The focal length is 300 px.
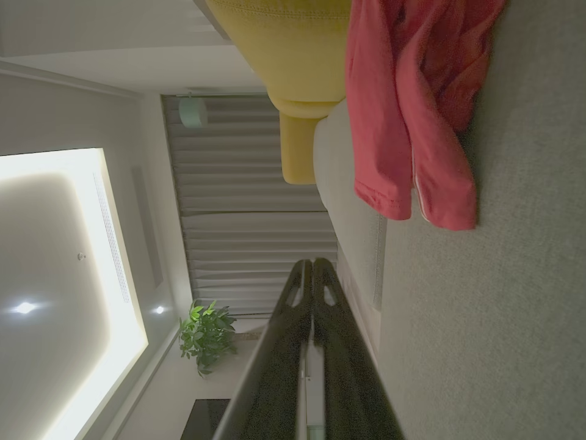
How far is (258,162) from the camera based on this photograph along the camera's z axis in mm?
3879

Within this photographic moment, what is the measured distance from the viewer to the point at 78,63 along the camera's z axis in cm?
206.5

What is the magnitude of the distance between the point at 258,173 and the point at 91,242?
1.97 m

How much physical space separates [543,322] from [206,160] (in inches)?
157.11

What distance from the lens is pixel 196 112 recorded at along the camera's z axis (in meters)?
3.33

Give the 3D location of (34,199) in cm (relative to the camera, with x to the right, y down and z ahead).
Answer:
(-180.4, -14.2, 216.2)

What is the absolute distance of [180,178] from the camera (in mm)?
3907

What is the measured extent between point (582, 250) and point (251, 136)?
3878 millimetres

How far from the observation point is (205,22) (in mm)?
1707

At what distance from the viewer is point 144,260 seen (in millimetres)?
3628

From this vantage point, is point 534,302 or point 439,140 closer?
point 534,302

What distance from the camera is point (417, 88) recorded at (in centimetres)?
18.4

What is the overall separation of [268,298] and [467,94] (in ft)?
14.26

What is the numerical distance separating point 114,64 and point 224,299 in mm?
3127

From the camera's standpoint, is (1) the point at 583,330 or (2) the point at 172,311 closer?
(1) the point at 583,330

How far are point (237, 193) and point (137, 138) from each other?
4.151ft

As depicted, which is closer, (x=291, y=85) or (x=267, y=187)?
(x=291, y=85)

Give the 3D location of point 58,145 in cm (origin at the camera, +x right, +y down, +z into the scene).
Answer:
(-185.0, -59.0, 248.1)

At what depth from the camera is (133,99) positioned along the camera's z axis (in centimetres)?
346.7

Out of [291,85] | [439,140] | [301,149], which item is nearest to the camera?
[439,140]

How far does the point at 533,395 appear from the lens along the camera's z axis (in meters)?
0.14

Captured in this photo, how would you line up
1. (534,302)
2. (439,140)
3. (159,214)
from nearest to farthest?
(534,302)
(439,140)
(159,214)

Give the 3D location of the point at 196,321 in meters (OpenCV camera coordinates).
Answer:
(-1.177, 1.231, 3.637)
